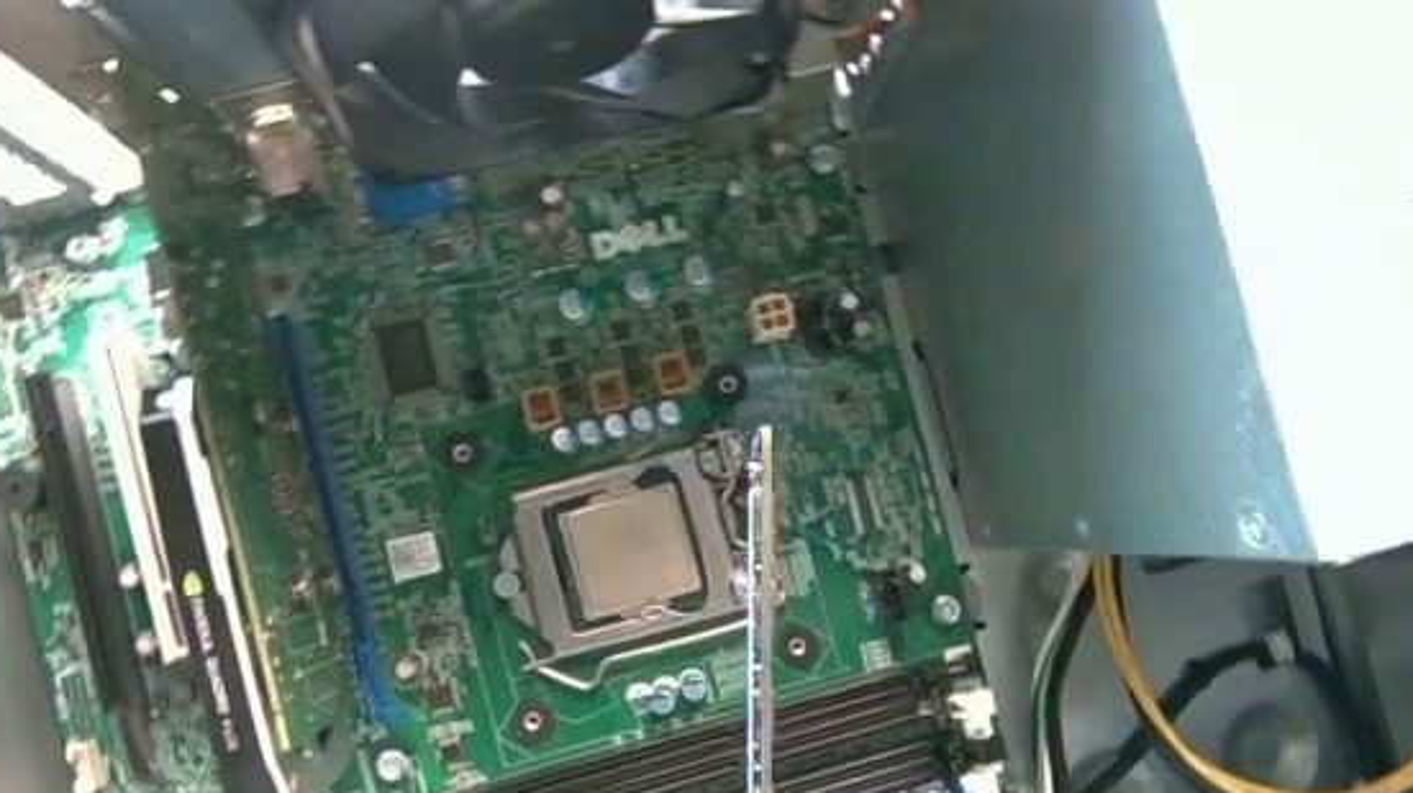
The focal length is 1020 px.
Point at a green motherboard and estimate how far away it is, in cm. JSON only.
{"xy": [442, 432], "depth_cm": 27.8}
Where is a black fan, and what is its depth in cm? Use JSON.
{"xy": [529, 3], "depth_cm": 17.2}
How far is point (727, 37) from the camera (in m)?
0.21
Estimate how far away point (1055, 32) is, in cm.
18.0
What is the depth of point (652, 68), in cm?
22.5
